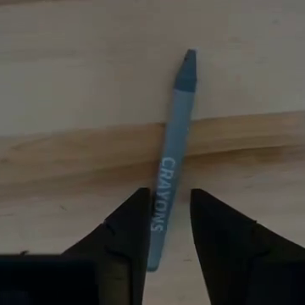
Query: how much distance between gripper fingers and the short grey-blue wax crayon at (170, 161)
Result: The short grey-blue wax crayon at (170, 161) is 0.7 inches away.
